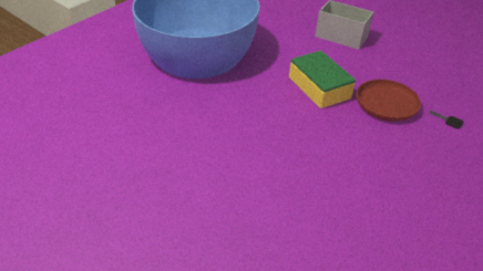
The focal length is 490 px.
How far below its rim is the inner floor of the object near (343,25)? about 49mm
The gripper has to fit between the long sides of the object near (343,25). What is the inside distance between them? about 45mm
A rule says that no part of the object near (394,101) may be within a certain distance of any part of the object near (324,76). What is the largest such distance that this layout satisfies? about 5mm
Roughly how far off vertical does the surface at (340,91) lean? about 2°
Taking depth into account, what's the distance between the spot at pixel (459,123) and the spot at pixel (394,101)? about 92mm
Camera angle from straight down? about 47°
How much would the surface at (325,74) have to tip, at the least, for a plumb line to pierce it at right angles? about 0°
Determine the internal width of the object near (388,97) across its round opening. about 89mm
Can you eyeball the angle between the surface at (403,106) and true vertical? about 90°
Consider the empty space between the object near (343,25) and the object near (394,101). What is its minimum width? about 107mm
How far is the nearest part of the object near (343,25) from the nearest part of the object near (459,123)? about 181mm
